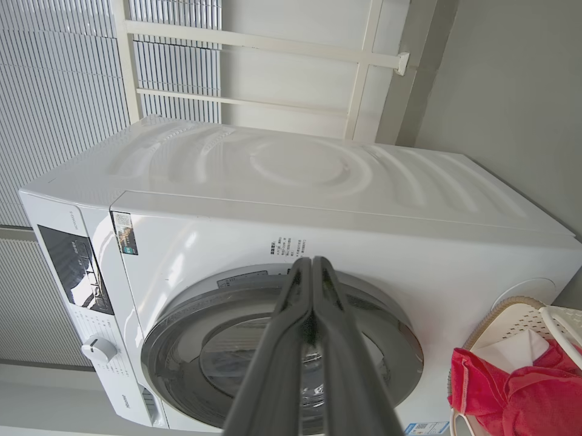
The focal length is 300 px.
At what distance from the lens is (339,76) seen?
1.164 m

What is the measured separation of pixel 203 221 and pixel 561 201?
23.80 inches

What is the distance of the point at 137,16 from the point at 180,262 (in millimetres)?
1117

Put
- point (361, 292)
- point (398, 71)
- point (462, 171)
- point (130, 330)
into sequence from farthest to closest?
point (398, 71) → point (462, 171) → point (130, 330) → point (361, 292)

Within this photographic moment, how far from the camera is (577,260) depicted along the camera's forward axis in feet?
1.391

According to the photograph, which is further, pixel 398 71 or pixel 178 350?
pixel 398 71

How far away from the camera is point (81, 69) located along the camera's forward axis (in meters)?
1.183

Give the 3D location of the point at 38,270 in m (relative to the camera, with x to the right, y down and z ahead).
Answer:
(-1.424, 0.300, 1.696)

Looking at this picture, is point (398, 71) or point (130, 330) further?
point (398, 71)

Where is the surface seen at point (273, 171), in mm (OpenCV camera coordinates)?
(-31, -86, 545)

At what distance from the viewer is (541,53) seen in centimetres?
56.1

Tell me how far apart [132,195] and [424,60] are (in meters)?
0.999

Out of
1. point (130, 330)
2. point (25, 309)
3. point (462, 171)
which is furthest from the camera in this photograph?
point (25, 309)

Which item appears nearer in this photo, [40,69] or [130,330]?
[130,330]

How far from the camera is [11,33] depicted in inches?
44.03

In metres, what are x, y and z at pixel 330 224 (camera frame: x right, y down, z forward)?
(0.056, 0.010, 0.415)

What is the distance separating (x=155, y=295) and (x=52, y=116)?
1.257 metres

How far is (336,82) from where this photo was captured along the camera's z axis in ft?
3.853

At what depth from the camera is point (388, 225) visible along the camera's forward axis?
0.426 metres

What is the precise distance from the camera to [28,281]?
174.2 cm

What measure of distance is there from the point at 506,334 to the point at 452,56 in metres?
0.853

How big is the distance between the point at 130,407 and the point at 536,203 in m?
0.956

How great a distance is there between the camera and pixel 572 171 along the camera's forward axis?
0.479m
